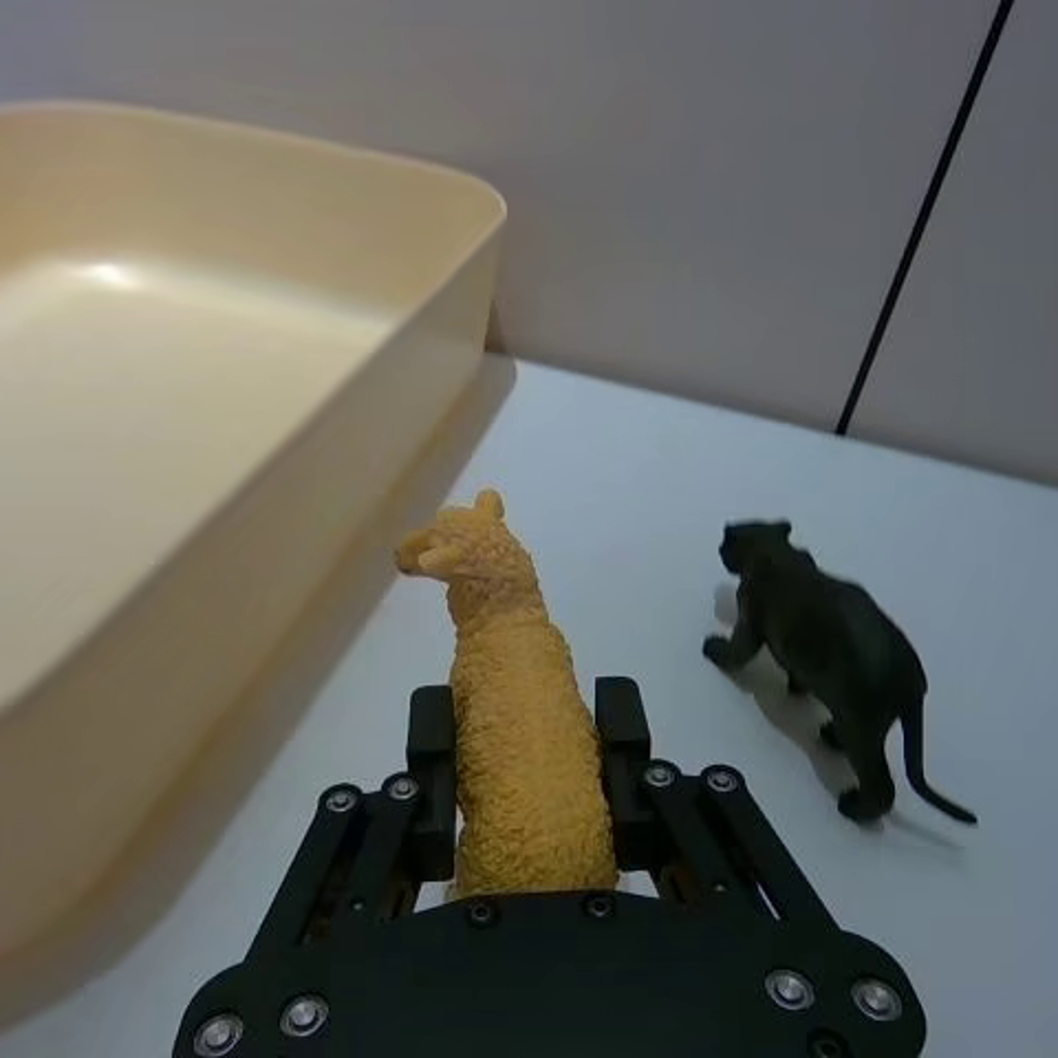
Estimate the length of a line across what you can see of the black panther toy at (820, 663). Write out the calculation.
Physical size ≈ 10.0 cm
Opposite edges: (718, 546), (958, 820)
Size in the image = sqrt((958 - 718)^2 + (820 - 546)^2) = 364 px
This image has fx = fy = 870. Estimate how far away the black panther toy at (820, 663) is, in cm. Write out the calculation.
Depth = focal length * physical size / size in the image = 870 * 10.0 / 364 = 23.9 cm
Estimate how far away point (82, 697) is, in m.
0.162
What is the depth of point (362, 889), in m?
0.128
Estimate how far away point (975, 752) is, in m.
0.258
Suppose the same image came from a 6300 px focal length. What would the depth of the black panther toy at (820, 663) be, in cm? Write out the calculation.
Depth = focal length * physical size / size in the image = 6300 * 10.0 / 364 = 173.1 cm
